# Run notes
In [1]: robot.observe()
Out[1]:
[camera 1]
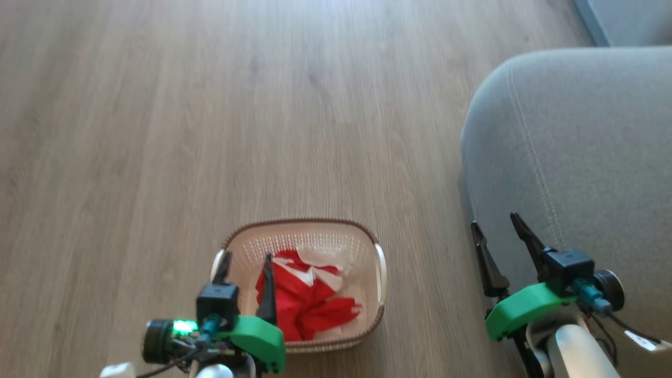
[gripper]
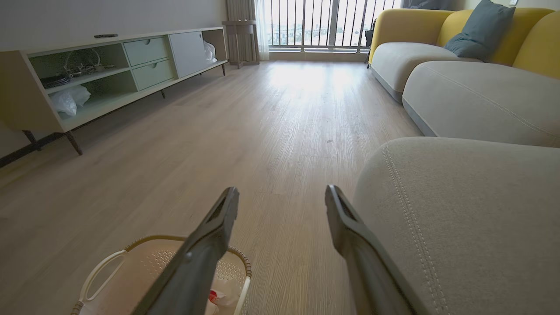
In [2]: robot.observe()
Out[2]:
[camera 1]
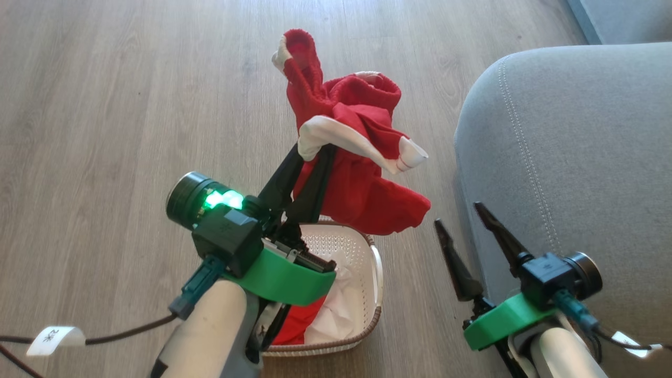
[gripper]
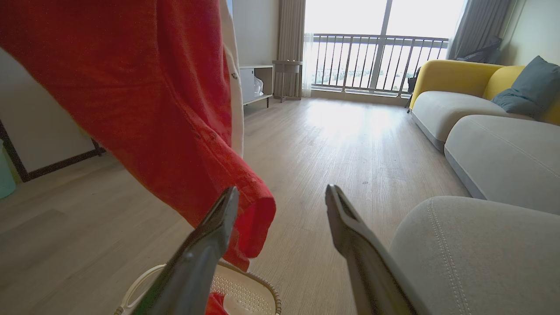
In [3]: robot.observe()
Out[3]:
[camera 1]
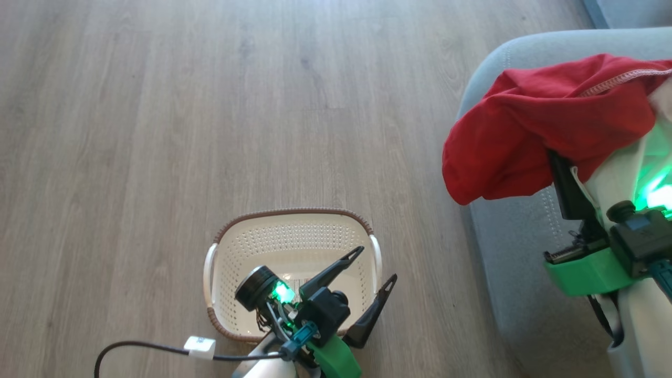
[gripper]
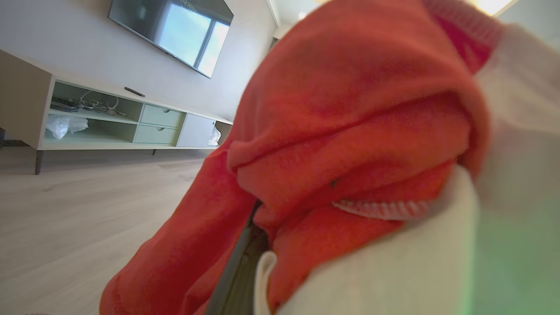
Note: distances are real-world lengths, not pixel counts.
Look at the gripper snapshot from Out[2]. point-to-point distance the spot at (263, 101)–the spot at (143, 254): 266.4 centimetres
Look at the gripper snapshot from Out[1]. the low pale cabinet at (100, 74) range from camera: 118.2 centimetres
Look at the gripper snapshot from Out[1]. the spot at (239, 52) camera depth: 307.2 centimetres
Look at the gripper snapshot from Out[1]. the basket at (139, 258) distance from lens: 46.7 centimetres
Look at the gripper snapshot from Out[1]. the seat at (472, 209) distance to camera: 26.8 centimetres
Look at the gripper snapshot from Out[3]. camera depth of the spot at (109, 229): 92.9 centimetres
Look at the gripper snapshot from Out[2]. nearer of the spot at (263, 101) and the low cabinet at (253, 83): The low cabinet at (253, 83)
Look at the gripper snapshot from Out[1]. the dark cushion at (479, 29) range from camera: 130.6 centimetres
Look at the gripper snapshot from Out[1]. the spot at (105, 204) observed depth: 82.9 centimetres
